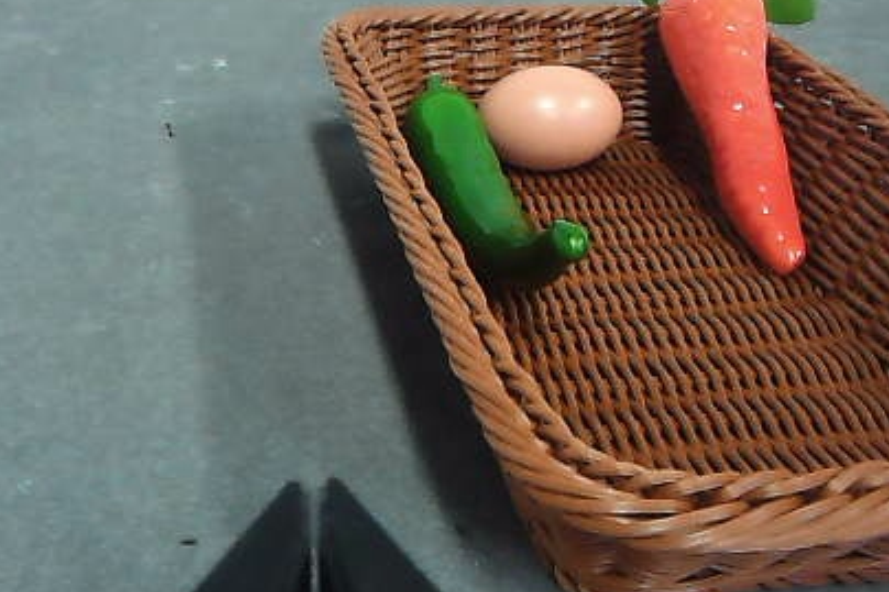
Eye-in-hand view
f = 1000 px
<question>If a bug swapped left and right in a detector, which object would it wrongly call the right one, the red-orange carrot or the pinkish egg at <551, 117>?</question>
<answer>The pinkish egg</answer>
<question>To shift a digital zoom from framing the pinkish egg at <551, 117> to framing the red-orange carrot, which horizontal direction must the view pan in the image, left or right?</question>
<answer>Right</answer>
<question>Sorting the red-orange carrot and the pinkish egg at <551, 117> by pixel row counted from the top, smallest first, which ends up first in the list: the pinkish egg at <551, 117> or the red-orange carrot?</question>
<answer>The red-orange carrot</answer>
